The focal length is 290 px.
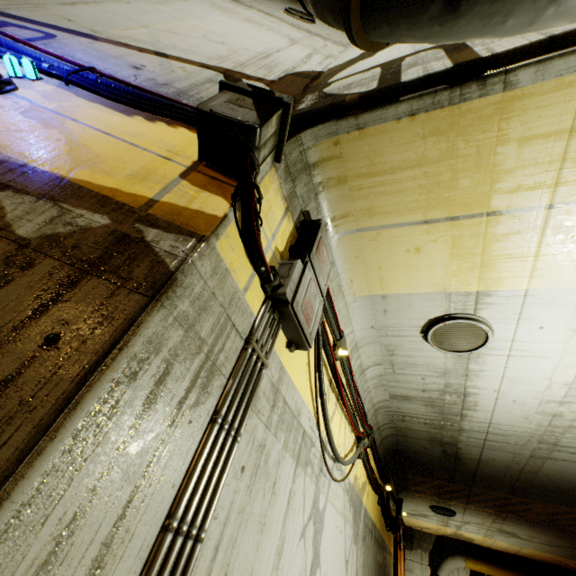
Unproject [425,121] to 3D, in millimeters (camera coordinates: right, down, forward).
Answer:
(1159, -1402, 2432)

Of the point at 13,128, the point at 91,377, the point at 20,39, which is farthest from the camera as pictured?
the point at 20,39

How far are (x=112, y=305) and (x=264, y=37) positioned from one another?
5702 millimetres

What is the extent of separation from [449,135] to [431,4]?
3.17ft

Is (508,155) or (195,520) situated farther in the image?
(508,155)

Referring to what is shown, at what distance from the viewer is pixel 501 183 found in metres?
2.60

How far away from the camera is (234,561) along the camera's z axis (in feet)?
5.40

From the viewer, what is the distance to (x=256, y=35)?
189 inches

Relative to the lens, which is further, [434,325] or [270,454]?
[434,325]

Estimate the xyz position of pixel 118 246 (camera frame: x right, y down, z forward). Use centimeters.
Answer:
(-81, -20, 138)

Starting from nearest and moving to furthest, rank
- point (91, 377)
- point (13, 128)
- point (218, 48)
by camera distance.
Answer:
point (91, 377)
point (13, 128)
point (218, 48)

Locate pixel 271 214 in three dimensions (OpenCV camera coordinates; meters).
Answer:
(-0.13, -0.58, 2.26)

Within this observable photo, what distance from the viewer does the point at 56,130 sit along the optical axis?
1802mm

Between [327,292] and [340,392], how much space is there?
1273mm

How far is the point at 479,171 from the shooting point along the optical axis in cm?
258

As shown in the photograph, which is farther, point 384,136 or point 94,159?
point 384,136

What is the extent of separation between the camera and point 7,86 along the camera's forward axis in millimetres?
1876

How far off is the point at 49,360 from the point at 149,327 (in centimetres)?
33

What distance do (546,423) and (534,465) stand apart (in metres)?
2.03

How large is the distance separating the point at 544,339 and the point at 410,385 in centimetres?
220

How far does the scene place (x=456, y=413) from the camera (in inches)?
217

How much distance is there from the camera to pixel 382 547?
678 centimetres

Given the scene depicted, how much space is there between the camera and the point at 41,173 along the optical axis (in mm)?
1539
